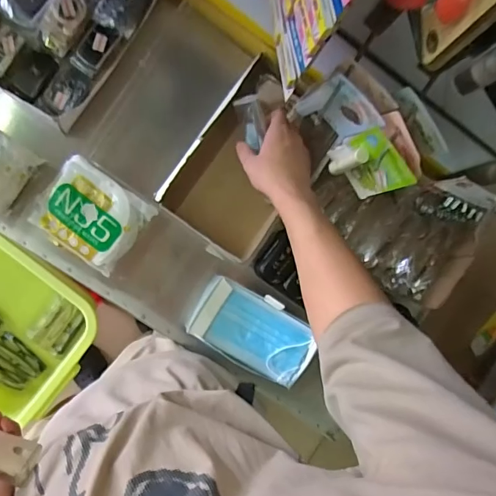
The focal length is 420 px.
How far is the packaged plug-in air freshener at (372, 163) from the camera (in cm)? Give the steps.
Endpoints: (346, 137), (385, 193)
True size ≈ 8.1 cm
Size in pixels = √((385 - 346)² + (193 - 137)²) = 68 px
Depth = focal length · true size / size in pixels = 420 · 8.1 / 68 = 50.0 cm
